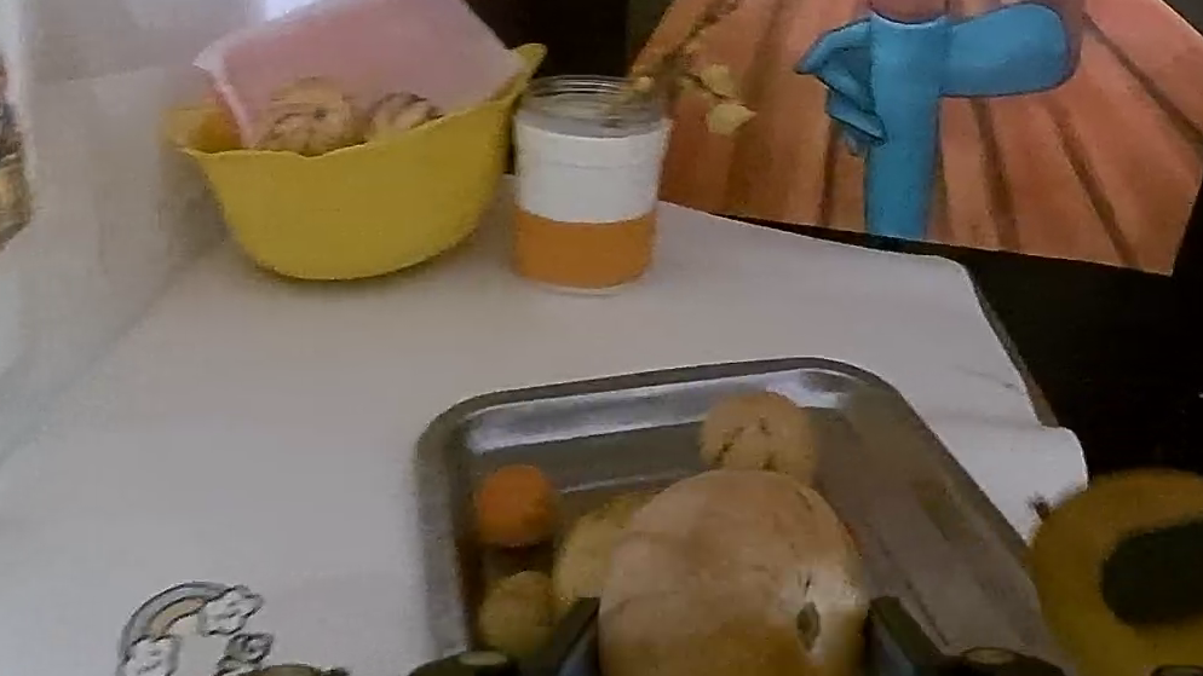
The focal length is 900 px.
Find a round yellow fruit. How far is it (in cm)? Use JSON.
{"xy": [737, 601], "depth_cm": 12.8}
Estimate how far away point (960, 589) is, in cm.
31.1
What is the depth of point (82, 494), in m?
0.292
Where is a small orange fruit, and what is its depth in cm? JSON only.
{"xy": [516, 509], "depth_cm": 30.2}
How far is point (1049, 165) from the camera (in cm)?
82.1
